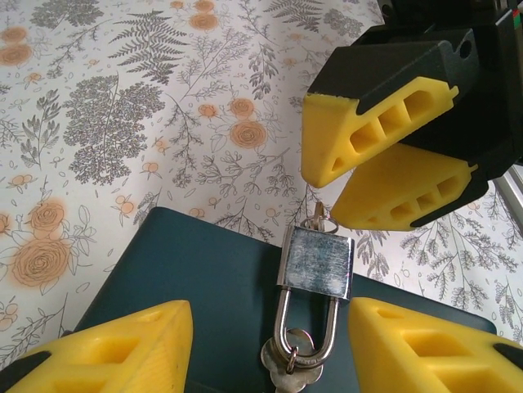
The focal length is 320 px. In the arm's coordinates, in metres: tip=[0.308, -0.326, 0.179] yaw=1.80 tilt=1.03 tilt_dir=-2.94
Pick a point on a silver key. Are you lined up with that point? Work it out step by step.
Silver key: at (270, 356)
Where the gripper would land if lowered vertically: (266, 334)
Error right in the image ≈ 0.001 m
Error up in the image ≈ -0.008 m
Image right, in the arm's axes = (cos(yaw), sin(yaw)) = (cos(1.80), sin(1.80)) = (-0.227, 0.974)
Image up, in the arm's axes = (-sin(yaw), cos(yaw)) = (-0.974, -0.227)
Move = error right * image right + error up * image up = 0.001 * (-0.227, 0.974) + (-0.008) * (-0.974, -0.227) = (0.008, 0.003) m
New position = tip + move = (0.308, -0.326) + (0.008, 0.003) = (0.316, -0.323) m
Distance to move = sqrt(0.008^2 + 0.003^2) = 0.009 m
Lined up (within 0.02 m)? 0.009 < 0.02, so yes
